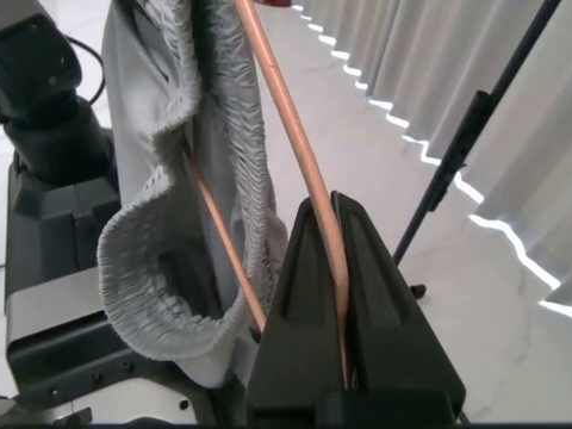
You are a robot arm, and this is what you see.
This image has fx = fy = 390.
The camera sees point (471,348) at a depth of 1.153m.
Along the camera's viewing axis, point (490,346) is 1.164m out.
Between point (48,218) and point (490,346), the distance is 1.224m.
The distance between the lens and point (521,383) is 1.093m.
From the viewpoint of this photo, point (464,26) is 1.460m away.
